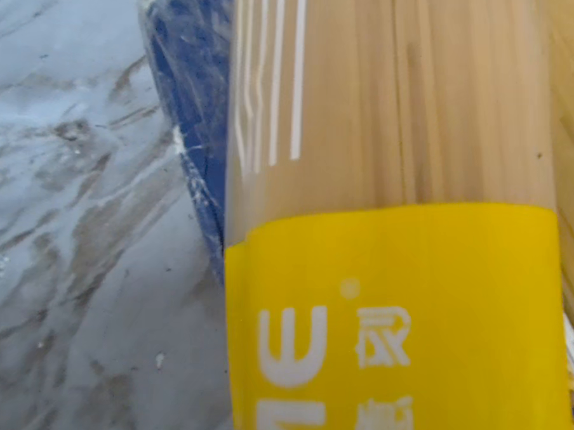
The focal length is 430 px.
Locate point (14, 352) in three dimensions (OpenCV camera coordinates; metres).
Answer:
(-0.078, 0.039, 0.153)

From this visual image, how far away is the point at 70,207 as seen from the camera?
6.41 inches

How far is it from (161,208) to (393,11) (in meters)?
0.102

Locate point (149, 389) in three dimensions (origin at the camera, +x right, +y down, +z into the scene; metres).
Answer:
(-0.038, 0.048, 0.140)

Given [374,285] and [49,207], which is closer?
[374,285]

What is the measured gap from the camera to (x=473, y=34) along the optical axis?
7.7 centimetres

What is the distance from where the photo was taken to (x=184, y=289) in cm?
14.6

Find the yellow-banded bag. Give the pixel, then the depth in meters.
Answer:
(392, 85), 0.077 meters

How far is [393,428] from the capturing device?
6.0 centimetres

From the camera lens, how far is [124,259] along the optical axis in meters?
0.154

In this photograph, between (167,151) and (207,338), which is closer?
(207,338)

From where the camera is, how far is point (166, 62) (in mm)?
131

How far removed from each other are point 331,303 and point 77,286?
0.112 meters

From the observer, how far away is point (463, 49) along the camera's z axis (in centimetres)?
7.6

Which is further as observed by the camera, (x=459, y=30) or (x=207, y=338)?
(x=207, y=338)

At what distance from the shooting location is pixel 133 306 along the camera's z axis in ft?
0.487

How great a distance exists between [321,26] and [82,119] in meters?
0.114
